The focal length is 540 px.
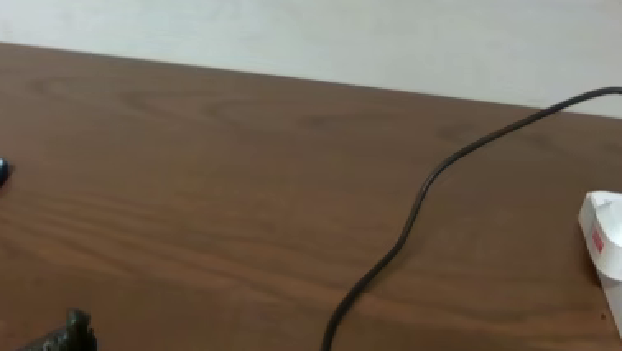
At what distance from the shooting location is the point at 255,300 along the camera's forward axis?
13.14 inches

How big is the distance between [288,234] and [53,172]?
21.1 centimetres

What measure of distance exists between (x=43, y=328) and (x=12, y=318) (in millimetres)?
22

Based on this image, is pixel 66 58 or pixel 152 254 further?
pixel 66 58

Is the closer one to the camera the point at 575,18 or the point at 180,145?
the point at 180,145

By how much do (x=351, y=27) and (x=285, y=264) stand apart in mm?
323

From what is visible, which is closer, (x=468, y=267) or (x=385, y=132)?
(x=468, y=267)

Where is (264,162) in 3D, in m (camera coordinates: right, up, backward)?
(-0.040, 0.012, -0.473)

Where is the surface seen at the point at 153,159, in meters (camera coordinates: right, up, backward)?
(-0.135, 0.015, -0.474)

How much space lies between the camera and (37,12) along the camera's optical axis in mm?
669

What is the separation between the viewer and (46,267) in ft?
1.17

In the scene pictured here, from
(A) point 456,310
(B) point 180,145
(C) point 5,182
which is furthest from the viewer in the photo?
(B) point 180,145

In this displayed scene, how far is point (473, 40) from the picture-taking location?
0.56m

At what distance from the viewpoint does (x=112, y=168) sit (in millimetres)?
460

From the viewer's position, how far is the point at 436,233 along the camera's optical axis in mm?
392

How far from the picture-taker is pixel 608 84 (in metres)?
0.55

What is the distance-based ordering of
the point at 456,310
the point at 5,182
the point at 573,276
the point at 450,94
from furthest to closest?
the point at 450,94 > the point at 5,182 > the point at 573,276 > the point at 456,310

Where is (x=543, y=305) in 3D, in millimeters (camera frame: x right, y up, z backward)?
(149, -83, -331)

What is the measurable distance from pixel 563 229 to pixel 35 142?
45.6cm

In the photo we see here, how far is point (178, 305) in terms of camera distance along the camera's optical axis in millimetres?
329

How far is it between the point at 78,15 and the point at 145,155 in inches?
11.21

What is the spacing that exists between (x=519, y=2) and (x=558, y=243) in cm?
27.5

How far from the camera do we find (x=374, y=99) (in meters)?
0.59
